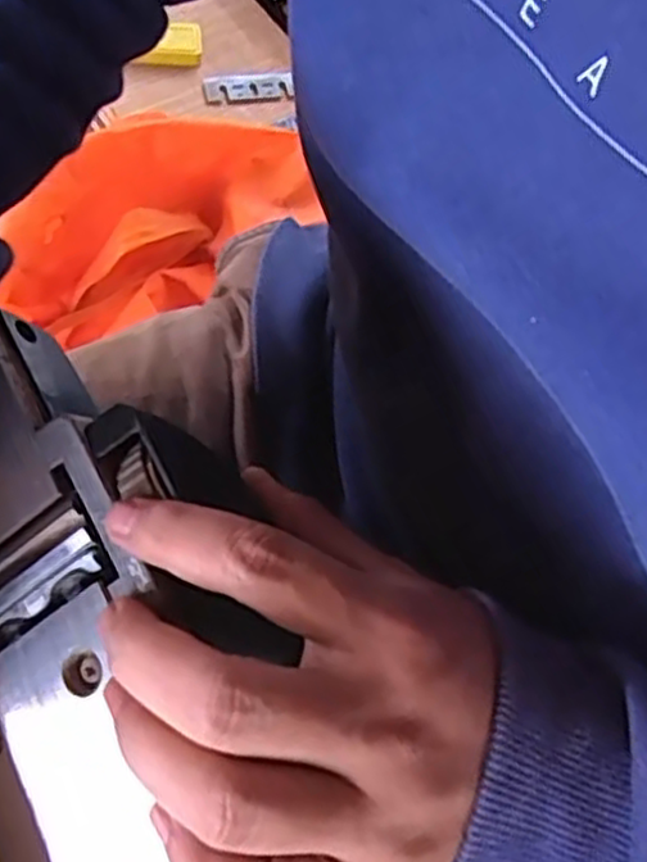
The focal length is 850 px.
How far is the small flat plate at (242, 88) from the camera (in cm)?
71.8
